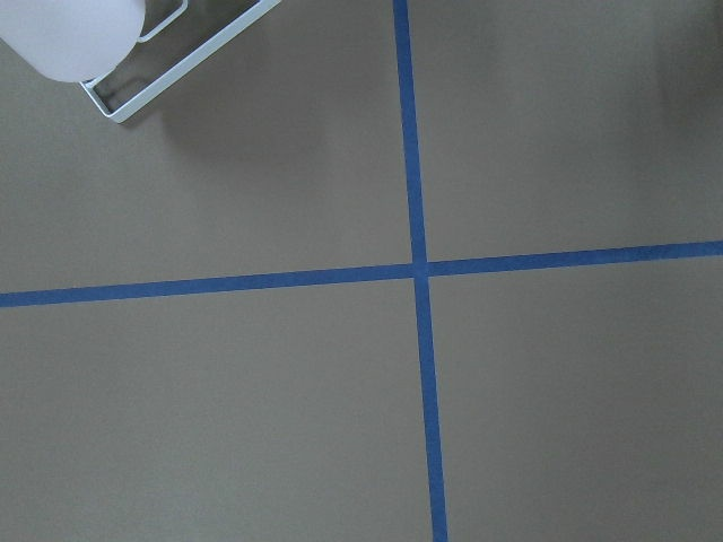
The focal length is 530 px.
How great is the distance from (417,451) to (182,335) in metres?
0.181

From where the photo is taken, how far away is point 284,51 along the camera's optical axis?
366 mm

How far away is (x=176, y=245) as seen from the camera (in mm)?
368

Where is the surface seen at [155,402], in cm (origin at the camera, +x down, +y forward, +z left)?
(9.0, 36.8, 14.5)

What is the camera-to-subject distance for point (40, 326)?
1.225 ft

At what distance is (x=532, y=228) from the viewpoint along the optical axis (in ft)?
1.164

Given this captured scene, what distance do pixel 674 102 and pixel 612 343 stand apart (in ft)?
0.548

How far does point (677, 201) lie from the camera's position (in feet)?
1.146

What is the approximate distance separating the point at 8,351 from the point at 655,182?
1.525 feet

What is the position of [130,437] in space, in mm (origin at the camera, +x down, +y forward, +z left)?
(115, 369, 163)

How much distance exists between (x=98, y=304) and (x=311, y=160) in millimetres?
181

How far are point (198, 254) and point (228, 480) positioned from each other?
15.8 centimetres

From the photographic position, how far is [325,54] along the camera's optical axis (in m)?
0.364

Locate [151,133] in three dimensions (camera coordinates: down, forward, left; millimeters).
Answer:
(-99, 370, 148)

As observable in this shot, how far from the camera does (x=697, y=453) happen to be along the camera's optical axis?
0.347 metres

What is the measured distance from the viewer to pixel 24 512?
373mm

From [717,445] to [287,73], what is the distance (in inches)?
15.11

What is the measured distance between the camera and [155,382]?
0.368m
